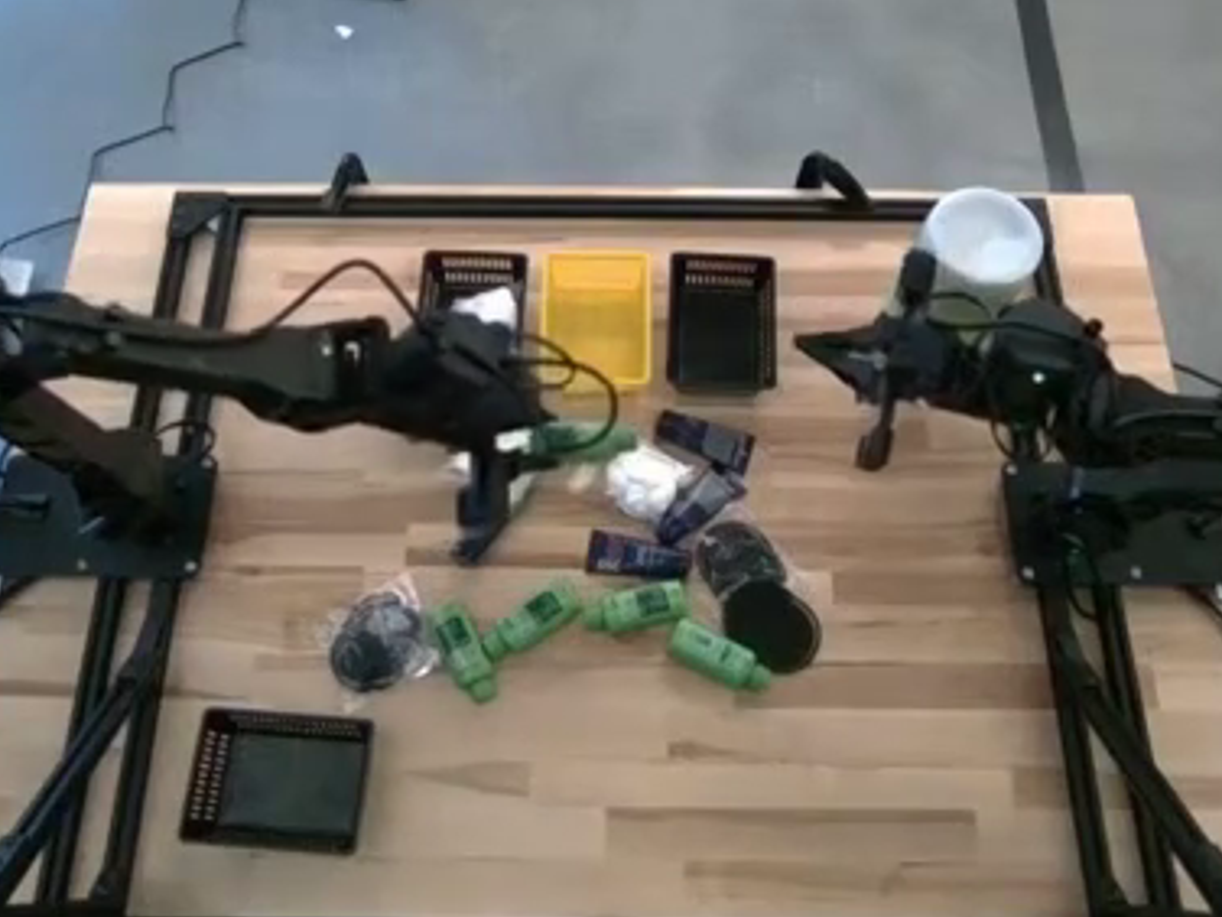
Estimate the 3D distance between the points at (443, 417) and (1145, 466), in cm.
60.6
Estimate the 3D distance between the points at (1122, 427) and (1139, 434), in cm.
1.2
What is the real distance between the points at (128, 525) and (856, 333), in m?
0.664
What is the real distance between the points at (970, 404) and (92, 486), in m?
0.740
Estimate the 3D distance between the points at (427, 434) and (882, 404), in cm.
38.1
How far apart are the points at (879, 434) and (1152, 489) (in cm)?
25.6
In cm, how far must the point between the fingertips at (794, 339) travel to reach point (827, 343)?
2.8
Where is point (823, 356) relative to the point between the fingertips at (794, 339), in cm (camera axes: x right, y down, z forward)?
2.2, 1.4, -1.5
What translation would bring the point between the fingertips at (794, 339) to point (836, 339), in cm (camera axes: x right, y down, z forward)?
3.3, 0.0, -1.5
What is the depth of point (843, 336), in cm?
87.6
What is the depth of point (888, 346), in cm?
87.3
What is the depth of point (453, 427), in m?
0.856
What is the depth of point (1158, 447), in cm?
81.5
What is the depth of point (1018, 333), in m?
0.774
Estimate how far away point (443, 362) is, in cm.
77.1
